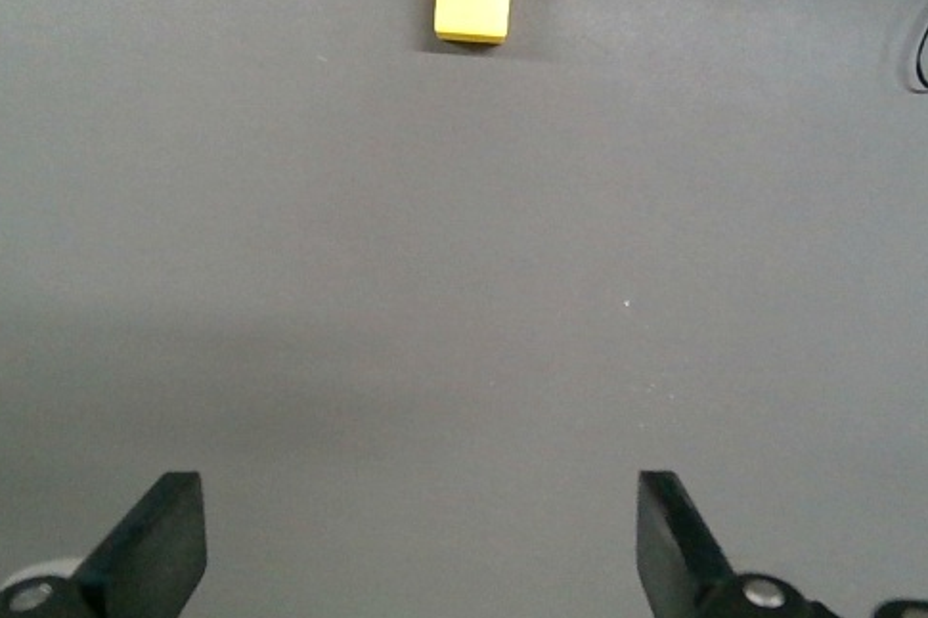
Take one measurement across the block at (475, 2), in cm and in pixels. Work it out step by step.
Physical span ≈ 5.3 cm
Opposite edges: (433, 0), (511, 4)
Span in the image = √((511 - 433)² + (4 - 0)²) = 78 px
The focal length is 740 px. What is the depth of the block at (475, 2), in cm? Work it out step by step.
Depth = focal length · physical span / span in the image = 740 · 5.3 / 78 = 50.3 cm
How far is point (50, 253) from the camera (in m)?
0.59
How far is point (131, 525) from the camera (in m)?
0.13
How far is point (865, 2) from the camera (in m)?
0.54
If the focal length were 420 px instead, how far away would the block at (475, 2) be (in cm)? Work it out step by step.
Depth = focal length · physical span / span in the image = 420 · 5.3 / 78 = 28.5 cm
